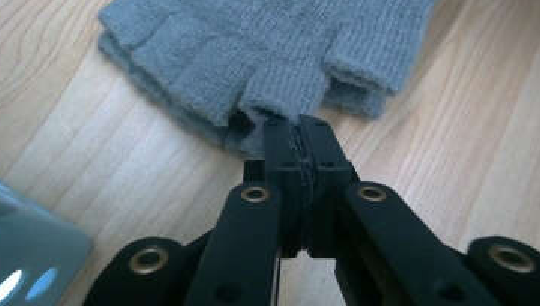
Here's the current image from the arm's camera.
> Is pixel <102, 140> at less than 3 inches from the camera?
No
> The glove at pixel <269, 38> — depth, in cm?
Around 13.2 centimeters
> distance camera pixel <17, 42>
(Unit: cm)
Around 13.6 centimeters
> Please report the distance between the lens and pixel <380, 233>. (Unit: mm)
Around 63 millimeters
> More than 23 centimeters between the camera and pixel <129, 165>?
No
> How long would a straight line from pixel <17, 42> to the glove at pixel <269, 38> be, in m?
Around 0.106 meters
